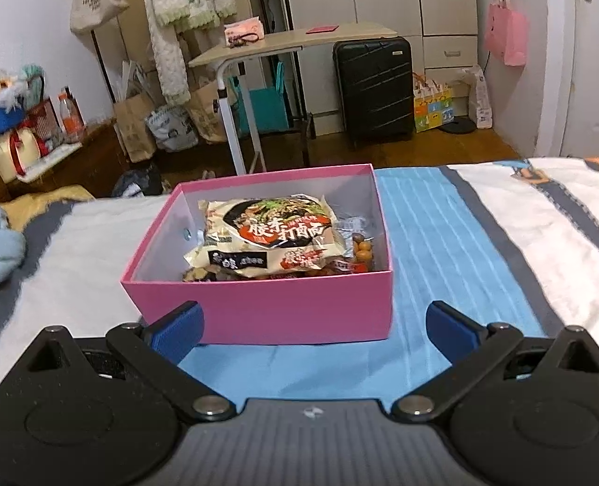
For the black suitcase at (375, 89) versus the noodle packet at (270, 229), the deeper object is the black suitcase.
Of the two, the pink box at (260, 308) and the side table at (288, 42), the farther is the side table.
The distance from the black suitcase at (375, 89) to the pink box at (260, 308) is 1.406 m.
